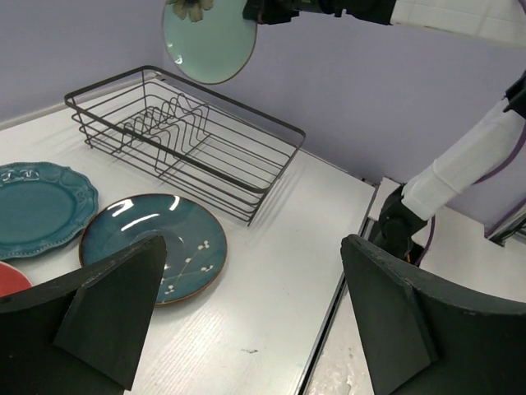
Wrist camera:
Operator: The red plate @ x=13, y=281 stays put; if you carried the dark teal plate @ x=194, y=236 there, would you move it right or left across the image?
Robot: left
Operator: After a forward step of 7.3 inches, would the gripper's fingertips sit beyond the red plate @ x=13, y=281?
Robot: yep
